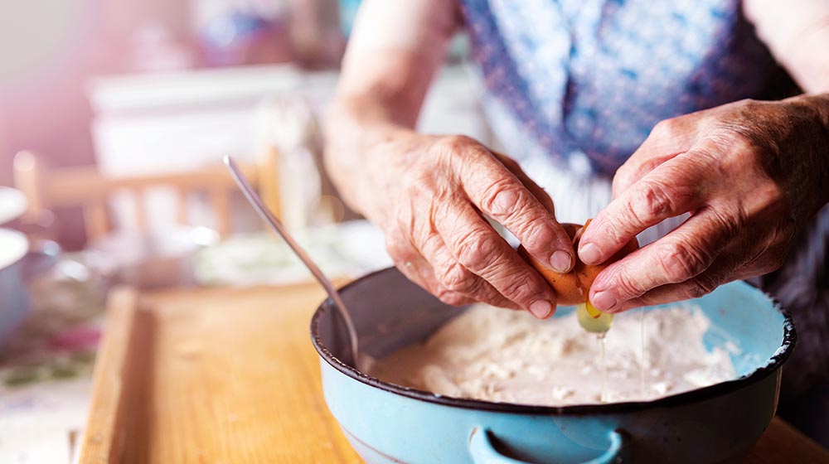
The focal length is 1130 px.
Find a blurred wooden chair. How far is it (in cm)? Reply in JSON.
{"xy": [104, 188], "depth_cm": 161.5}
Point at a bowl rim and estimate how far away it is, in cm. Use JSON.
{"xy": [559, 409], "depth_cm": 62.5}
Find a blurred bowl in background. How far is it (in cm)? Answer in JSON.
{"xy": [151, 256], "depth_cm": 121.4}
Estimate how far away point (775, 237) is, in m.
0.706
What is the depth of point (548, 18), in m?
1.046
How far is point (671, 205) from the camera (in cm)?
67.5
